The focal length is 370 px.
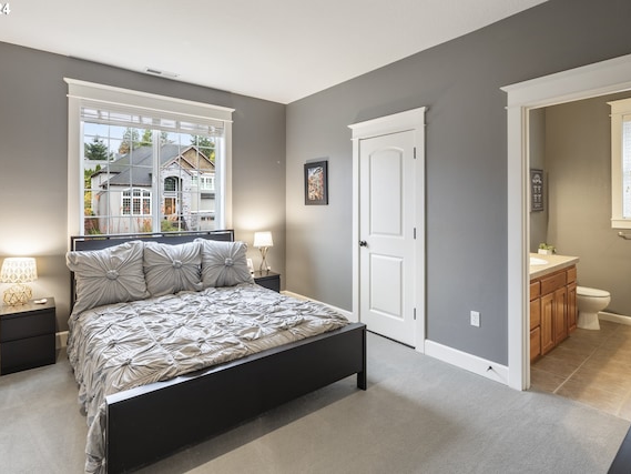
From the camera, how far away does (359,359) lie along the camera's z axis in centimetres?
271

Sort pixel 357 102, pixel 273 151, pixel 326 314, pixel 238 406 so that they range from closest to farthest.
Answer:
pixel 238 406 → pixel 326 314 → pixel 357 102 → pixel 273 151

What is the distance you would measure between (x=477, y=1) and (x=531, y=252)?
3044mm

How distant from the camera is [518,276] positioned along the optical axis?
271 centimetres

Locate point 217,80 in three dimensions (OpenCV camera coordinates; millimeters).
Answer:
(-1093, -1750, 4143)

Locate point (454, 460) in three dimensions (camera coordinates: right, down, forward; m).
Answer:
(0.74, 1.18, 1.97)

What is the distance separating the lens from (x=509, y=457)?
6.50 feet

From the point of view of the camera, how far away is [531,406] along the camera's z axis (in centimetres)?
249

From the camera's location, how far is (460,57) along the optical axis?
3.05m

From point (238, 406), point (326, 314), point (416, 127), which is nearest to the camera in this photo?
point (238, 406)

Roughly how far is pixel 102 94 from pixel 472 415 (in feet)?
13.9

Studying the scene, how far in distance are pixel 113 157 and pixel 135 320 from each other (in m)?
2.07

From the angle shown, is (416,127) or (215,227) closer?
(416,127)

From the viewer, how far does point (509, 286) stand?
2766 millimetres

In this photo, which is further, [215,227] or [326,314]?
[215,227]

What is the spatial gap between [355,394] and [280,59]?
303 cm

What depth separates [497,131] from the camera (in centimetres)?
282

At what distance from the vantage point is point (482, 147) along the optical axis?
9.57 feet

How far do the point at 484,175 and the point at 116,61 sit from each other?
356 centimetres

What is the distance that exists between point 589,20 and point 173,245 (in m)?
3.87

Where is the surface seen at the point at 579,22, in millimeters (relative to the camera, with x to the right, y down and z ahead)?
(1707, -1385, 2400)

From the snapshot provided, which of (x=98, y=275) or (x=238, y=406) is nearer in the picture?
(x=238, y=406)

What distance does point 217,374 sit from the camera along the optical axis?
1.98m
